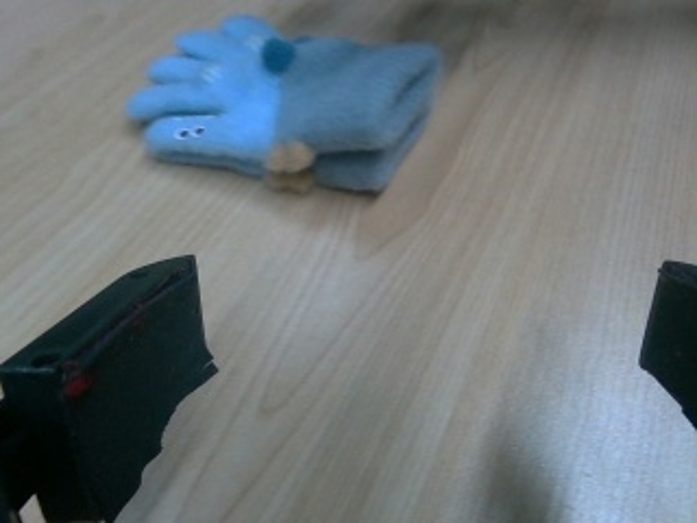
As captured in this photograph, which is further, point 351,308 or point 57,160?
point 57,160

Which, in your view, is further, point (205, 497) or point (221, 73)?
point (221, 73)

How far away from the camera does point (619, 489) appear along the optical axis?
0.114 meters

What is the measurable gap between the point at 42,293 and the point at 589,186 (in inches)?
7.87

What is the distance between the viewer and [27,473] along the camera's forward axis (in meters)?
0.062

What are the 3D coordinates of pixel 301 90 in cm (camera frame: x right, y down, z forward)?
(-1.8, -6.7, 18.7)

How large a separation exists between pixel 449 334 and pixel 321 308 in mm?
41

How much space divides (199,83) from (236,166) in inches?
1.75

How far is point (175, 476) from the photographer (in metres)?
0.125

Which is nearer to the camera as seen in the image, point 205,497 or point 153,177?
point 205,497

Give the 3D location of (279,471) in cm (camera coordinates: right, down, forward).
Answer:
(-1.8, 5.5, 12.4)

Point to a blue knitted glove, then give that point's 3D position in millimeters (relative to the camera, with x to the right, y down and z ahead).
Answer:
[288, 103], at (-23, -62, 187)

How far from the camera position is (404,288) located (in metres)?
0.155

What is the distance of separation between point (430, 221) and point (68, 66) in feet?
0.700

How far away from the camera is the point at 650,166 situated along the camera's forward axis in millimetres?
180

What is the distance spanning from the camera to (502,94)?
21.5cm

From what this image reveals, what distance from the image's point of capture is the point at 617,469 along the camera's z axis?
0.382ft

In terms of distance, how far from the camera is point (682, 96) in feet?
0.674
